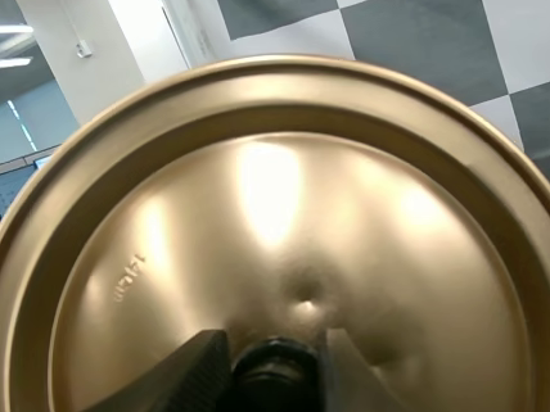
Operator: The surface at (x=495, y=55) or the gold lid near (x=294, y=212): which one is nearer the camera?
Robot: gold lid near (x=294, y=212)
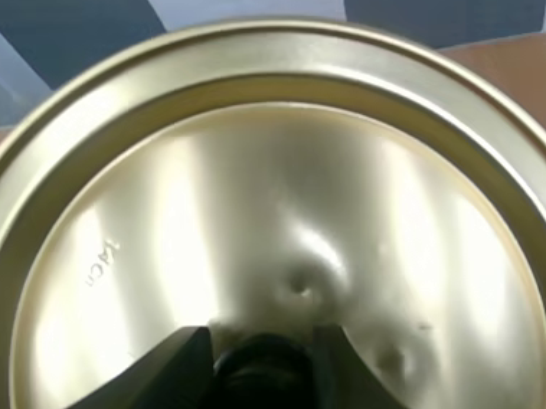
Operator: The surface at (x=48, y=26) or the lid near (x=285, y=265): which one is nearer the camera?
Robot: lid near (x=285, y=265)
